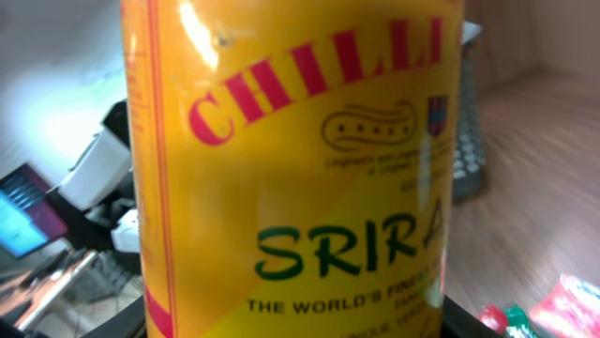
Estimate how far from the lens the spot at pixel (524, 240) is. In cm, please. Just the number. 44.0
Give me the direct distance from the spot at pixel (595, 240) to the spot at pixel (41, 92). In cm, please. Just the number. 252.9
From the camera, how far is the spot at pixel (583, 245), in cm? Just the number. 39.4
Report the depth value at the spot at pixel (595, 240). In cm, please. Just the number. 39.2
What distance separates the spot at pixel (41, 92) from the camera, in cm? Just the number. 186.9
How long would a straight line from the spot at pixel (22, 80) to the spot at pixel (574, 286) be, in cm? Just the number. 259.1
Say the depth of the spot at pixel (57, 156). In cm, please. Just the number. 203.7
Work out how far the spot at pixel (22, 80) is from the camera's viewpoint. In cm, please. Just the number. 185.1
